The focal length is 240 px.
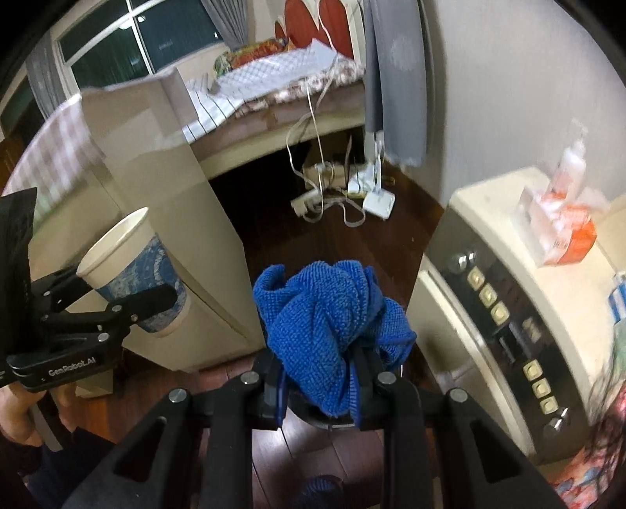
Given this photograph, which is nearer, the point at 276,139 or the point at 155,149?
the point at 155,149

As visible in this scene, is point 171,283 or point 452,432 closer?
point 452,432

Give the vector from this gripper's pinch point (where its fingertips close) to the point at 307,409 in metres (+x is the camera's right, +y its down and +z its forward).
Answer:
(-0.016, 0.218, 0.254)

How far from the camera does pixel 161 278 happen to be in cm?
13.3

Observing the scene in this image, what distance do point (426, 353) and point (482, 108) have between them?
67.1 centimetres

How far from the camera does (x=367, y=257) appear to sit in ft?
2.73

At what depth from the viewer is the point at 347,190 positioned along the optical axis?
103.2cm

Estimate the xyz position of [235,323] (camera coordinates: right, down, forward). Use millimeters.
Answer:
(-195, 132, 549)

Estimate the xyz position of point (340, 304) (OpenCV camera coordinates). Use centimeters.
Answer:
(1.0, 1.4, 9.4)

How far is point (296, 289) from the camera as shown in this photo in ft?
0.35

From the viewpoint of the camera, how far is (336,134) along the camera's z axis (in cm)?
98.1

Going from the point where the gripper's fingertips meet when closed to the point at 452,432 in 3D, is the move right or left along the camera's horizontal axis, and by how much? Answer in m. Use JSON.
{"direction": "right", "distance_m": 0.039}

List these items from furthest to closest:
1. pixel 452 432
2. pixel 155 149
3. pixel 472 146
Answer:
pixel 472 146
pixel 155 149
pixel 452 432

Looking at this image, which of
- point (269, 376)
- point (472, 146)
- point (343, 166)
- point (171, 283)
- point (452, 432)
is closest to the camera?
point (452, 432)

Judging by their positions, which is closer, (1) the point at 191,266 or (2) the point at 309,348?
(2) the point at 309,348

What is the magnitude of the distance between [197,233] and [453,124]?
30.69 inches

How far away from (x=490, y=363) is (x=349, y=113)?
1018 millimetres

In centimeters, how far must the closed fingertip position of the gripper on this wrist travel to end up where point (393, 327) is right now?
4.2

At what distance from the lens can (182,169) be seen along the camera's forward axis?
498mm

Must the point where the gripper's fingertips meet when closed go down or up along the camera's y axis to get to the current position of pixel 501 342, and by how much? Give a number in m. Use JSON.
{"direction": "down", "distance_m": 0.072}

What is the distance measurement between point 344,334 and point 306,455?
2.045 ft

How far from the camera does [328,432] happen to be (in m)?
0.53

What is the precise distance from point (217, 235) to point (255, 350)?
0.36 metres

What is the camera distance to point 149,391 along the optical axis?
0.65 m

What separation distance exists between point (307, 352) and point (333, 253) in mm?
795

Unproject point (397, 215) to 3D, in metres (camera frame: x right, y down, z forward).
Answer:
(0.334, -0.218, 0.925)

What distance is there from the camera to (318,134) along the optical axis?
2.851 feet
